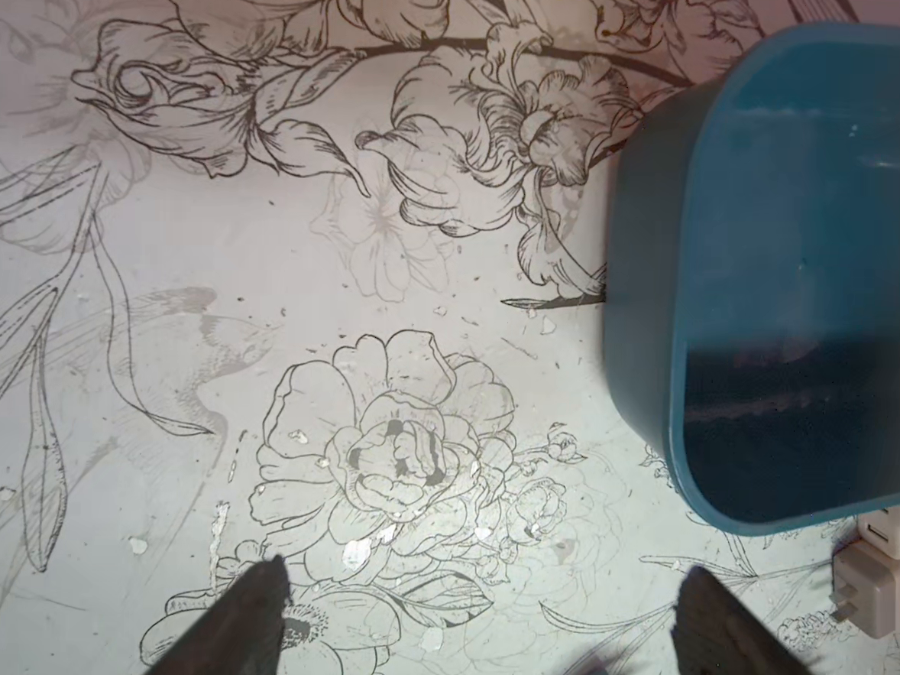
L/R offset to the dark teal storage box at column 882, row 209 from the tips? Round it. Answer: Right 21 cm
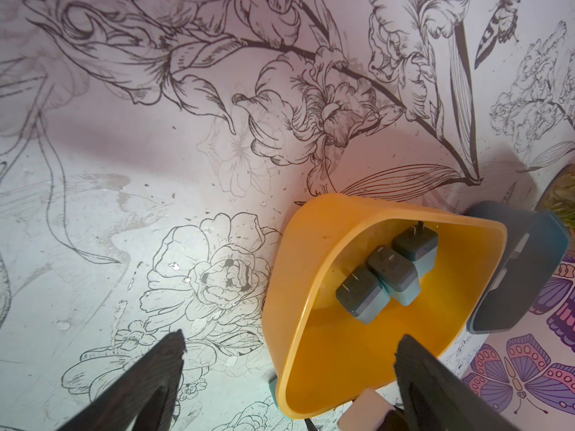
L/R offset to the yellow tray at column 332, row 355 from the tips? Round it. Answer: Right 4 cm
